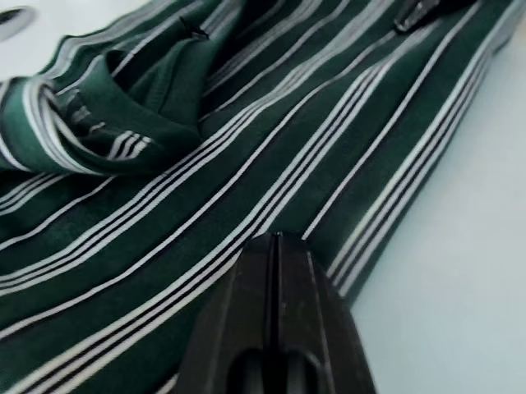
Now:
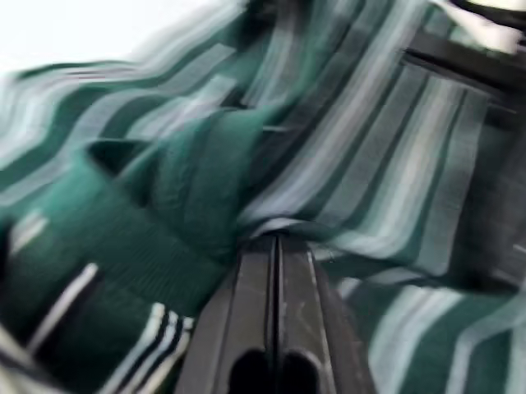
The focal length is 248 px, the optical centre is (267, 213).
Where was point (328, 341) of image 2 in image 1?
on the gripper
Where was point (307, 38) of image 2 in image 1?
out of view
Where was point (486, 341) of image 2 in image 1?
out of view
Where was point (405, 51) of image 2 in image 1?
out of view
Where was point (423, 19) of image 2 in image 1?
out of view
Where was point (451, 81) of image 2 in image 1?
out of view
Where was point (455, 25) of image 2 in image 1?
out of view
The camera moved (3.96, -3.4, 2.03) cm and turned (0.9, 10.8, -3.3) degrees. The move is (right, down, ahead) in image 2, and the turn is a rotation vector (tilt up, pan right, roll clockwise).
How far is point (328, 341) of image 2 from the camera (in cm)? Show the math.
In image 1: it moves with the camera, so can't triangulate
Depth ≈ 5.0 cm
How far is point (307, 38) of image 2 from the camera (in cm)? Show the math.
In image 1: out of view, so can't triangulate
Depth ≈ 13.3 cm
